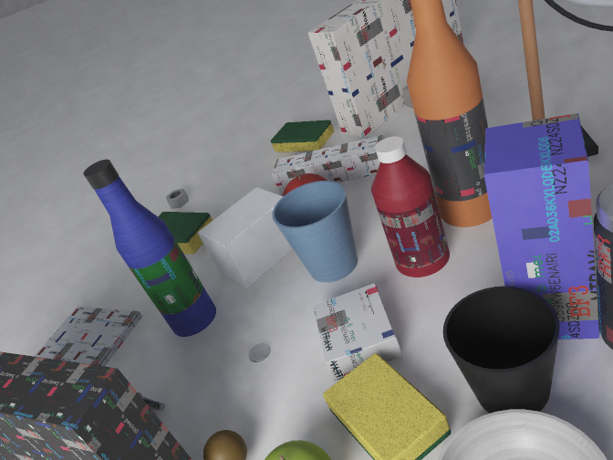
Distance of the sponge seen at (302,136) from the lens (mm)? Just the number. 985
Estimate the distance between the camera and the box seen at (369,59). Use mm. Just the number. 922
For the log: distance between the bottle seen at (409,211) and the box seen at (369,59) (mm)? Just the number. 405
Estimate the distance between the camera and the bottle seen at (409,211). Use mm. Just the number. 604
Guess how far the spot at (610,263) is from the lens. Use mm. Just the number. 438
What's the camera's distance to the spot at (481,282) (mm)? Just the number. 621
